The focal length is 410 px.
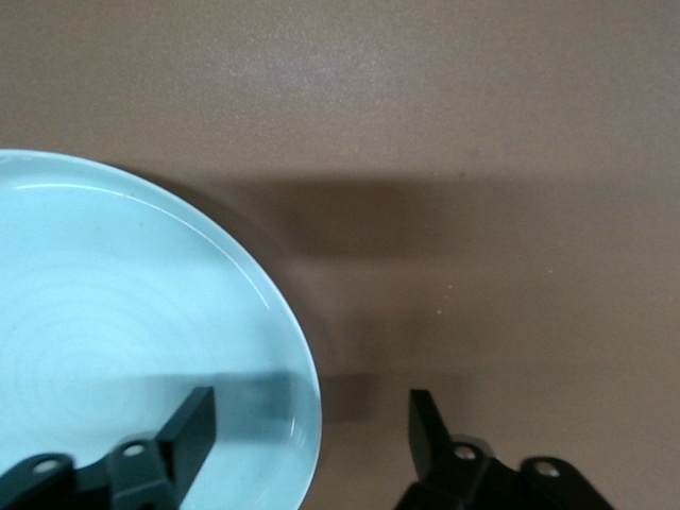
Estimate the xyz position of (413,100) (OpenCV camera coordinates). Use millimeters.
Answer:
(23, -51, 135)

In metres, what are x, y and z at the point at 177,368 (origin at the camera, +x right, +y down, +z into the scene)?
(-0.064, 0.043, 0.159)

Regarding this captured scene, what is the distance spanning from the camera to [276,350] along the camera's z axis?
0.16 m

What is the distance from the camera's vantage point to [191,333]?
0.15 metres

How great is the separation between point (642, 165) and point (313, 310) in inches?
4.96

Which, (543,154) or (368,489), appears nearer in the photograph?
(543,154)

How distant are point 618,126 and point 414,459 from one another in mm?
132

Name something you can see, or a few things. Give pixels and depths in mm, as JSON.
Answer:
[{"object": "bare table", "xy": [429, 430], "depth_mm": 122}]

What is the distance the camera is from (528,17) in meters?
0.13

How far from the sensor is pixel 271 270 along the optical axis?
0.492 feet

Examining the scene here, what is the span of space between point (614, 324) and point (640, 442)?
0.06 metres

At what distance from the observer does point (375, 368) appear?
160 mm

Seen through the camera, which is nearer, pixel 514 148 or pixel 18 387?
pixel 514 148

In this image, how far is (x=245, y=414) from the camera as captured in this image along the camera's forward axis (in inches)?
6.44

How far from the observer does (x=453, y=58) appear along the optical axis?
0.432 feet

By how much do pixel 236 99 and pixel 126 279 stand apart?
76 millimetres

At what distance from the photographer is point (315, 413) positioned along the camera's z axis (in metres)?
0.16

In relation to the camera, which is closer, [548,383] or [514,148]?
[514,148]
